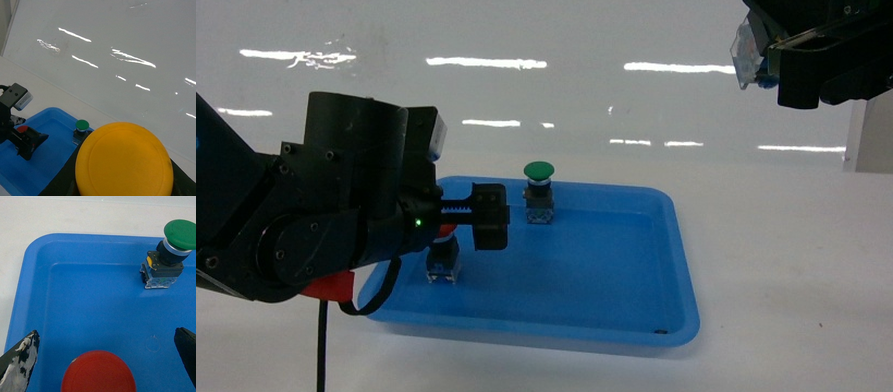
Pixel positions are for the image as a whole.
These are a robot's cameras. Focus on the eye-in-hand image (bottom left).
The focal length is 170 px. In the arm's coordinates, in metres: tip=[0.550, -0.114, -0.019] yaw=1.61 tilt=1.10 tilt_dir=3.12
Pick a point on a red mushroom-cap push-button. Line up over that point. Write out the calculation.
Red mushroom-cap push-button: pixel (98, 372)
Spot straight below the gripper: (97, 357)
Gap right in the image ≈ -0.008 m
Gap up in the image ≈ -0.023 m
Image right, in the arm's axes = (cos(yaw), sin(yaw)) = (cos(1.61), sin(1.61)) = (-0.039, 0.999)
Image up, in the arm's axes = (-sin(yaw), cos(yaw)) = (-0.999, -0.039)
Move = gap right · image right + gap up · image up = -0.008 · (-0.039, 0.999) + (-0.023) · (-0.999, -0.039) = (0.023, -0.007) m
New position = tip + move = (0.550, -0.114) + (0.023, -0.007) = (0.573, -0.121) m
Length of the move = √(0.023² + (-0.007)²) = 0.024 m
Lined up already (within 0.02 m)? 0.024 ≥ 0.02, so no
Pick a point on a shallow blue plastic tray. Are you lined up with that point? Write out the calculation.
Shallow blue plastic tray: pixel (82, 298)
Spot straight below the gripper: (97, 357)
Gap right in the image ≈ -0.014 m
Gap up in the image ≈ 0.064 m
Image right, in the arm's axes = (cos(yaw), sin(yaw)) = (cos(1.61), sin(1.61)) = (-0.039, 0.999)
Image up, in the arm's axes = (-sin(yaw), cos(yaw)) = (-0.999, -0.039)
Move = gap right · image right + gap up · image up = -0.014 · (-0.039, 0.999) + 0.064 · (-0.999, -0.039) = (-0.063, -0.016) m
New position = tip + move = (0.550, -0.114) + (-0.063, -0.016) = (0.487, -0.130) m
Length of the move = √((-0.063)² + (-0.016)²) = 0.065 m
Lined up (within 0.02 m)? 0.065 ≥ 0.02, so no
